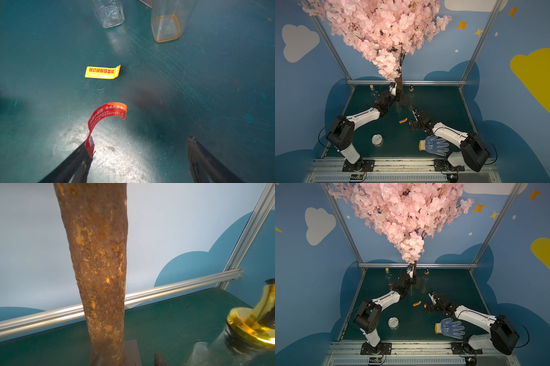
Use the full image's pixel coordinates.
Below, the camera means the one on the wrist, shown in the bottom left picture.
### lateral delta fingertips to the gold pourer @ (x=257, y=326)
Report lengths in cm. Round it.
That's 10 cm right.

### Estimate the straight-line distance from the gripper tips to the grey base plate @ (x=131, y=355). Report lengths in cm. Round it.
Close to 26 cm.

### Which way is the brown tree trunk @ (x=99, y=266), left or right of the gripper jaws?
Left!

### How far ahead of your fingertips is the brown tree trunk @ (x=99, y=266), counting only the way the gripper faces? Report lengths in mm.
Around 35 mm to go.

